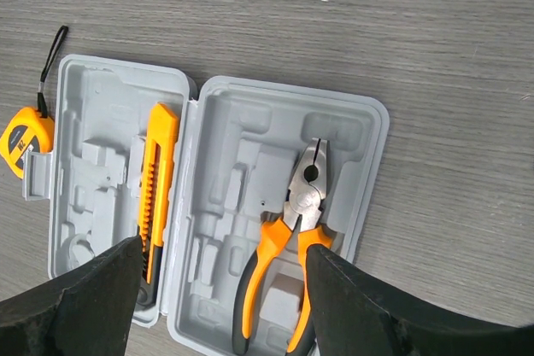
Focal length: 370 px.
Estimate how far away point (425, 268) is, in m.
0.23
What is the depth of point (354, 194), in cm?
22.4
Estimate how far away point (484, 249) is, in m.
0.22
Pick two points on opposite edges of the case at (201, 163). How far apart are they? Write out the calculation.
Actual span ≈ 19.2 cm
Endpoints: (157, 319), (226, 77)
Span in the image = √((226 − 157)² + (319 − 77)²) = 252 px
